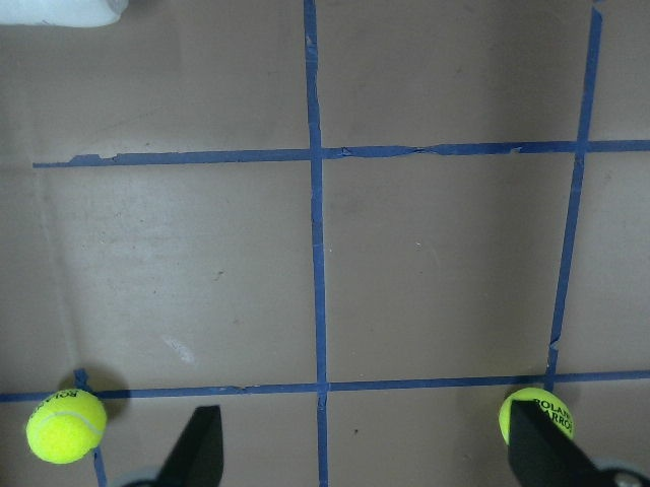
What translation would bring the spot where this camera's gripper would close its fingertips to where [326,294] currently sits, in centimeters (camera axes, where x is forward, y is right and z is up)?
(29.4, -1.5, 0.7)

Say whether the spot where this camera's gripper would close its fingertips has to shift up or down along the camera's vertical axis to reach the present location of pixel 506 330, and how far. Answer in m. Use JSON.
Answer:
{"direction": "down", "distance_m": 0.030}

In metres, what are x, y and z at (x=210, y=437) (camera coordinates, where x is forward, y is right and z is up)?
(0.131, -0.034, -0.055)

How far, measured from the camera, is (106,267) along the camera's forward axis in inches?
17.32

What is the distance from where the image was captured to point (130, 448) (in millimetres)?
499

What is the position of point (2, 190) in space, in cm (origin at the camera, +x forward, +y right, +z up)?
(41.7, -29.3, 4.5)

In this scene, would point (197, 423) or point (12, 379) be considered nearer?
point (197, 423)

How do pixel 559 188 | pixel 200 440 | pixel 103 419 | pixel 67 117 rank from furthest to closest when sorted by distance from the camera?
pixel 103 419
pixel 559 188
pixel 67 117
pixel 200 440

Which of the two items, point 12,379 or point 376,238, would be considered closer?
point 376,238

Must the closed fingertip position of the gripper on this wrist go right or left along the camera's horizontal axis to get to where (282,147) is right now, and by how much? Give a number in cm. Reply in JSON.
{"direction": "left", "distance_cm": 5.3}

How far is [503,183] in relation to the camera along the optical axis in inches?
16.79

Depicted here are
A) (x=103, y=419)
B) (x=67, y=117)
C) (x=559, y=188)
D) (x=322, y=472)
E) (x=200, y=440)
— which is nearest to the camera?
(x=200, y=440)

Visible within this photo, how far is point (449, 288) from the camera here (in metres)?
0.455

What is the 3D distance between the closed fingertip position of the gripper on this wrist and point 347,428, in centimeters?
36.7

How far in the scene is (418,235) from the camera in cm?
43.9

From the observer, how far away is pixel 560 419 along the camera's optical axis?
43.6 cm

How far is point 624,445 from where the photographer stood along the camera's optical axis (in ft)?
1.693

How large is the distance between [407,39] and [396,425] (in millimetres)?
381

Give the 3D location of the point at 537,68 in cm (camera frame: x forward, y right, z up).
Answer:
(39.9, 17.6, 14.6)

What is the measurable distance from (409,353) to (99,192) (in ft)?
1.090

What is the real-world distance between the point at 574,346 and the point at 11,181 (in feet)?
1.833

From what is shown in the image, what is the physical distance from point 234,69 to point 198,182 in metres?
0.102

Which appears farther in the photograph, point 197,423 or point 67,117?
point 67,117

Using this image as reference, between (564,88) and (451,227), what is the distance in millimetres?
152

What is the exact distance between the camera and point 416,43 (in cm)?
39.0

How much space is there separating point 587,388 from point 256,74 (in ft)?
1.494

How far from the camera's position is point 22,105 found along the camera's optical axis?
1.301 feet
